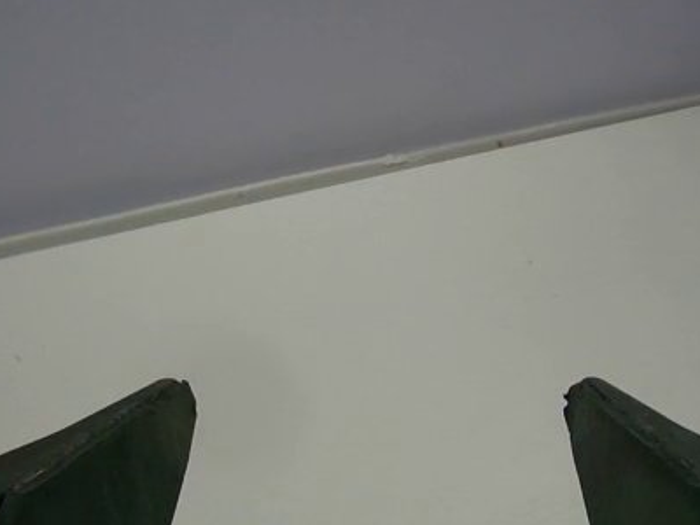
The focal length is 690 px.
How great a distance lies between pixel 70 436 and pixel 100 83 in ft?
2.01

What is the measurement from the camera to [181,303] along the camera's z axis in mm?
622

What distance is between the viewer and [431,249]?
0.68 meters

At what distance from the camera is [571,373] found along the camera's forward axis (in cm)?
55.8

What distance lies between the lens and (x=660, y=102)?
3.066 feet

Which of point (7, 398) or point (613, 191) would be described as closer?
point (7, 398)

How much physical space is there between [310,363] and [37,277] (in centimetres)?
27.4

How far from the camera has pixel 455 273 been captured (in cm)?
65.2

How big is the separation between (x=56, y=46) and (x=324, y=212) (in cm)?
28.3

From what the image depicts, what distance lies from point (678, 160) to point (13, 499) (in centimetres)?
86.9

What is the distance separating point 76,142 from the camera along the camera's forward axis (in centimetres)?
68.9

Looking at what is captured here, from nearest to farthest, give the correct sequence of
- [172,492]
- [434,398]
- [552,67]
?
[172,492] < [434,398] < [552,67]

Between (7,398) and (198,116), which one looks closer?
(7,398)

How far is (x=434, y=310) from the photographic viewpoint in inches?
24.18

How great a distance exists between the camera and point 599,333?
593mm

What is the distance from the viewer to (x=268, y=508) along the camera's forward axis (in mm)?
467

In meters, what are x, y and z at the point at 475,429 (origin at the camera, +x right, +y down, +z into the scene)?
(0.097, 0.129, 0.515)

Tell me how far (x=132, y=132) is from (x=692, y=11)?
0.70 metres

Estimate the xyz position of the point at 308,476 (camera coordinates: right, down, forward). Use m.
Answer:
(-0.029, 0.154, 0.486)

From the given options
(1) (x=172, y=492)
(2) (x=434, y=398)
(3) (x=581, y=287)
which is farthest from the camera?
(3) (x=581, y=287)

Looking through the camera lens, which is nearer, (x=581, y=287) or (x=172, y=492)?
(x=172, y=492)

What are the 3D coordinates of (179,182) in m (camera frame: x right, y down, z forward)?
(-0.181, -0.084, 0.757)
